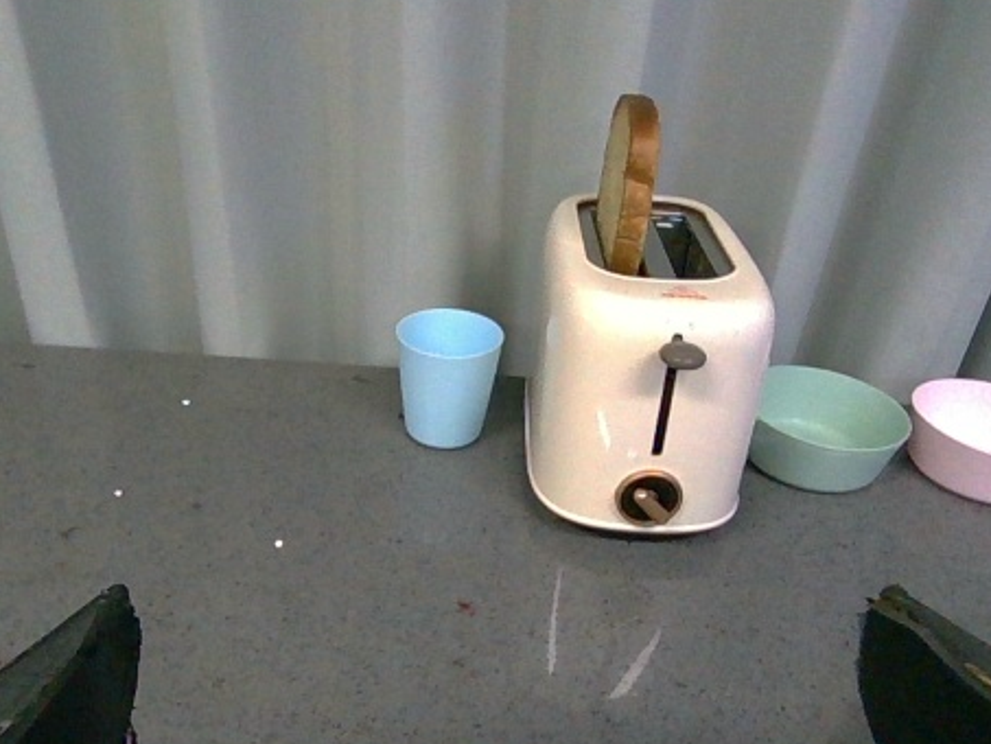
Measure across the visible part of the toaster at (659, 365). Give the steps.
Actual size ≈ 12.9 cm
Edges: (540, 350), (761, 379)
Size in pixels = √((761 - 540)² + (379 - 350)²) = 223 px
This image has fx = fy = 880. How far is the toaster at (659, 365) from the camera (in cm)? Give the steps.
Depth = focal length · actual size / size in pixels = 880 · 12.9 / 223 = 50.9 cm
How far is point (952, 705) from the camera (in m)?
0.084
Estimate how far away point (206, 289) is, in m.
0.736
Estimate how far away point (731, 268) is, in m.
0.530
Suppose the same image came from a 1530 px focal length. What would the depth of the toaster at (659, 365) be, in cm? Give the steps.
Depth = focal length · actual size / size in pixels = 1530 · 12.9 / 223 = 88.5 cm
